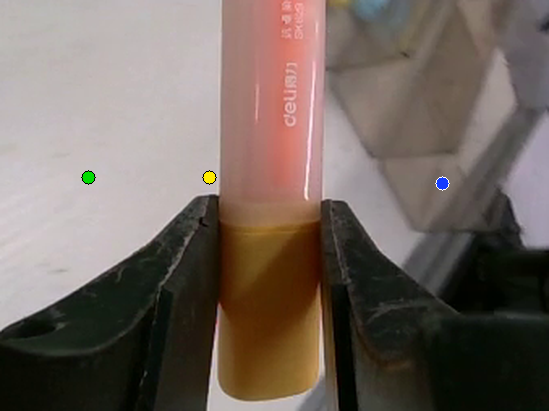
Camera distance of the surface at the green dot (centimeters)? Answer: Looking through the camera, the surface at the green dot is about 28 centimetres away.
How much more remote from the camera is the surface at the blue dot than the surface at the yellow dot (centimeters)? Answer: Relative to the camera, the surface at the blue dot is deeper than the surface at the yellow dot by 10 centimetres.
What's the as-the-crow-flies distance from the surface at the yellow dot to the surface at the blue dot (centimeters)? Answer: The surface at the yellow dot and the surface at the blue dot sit about 18 centimetres from each other.
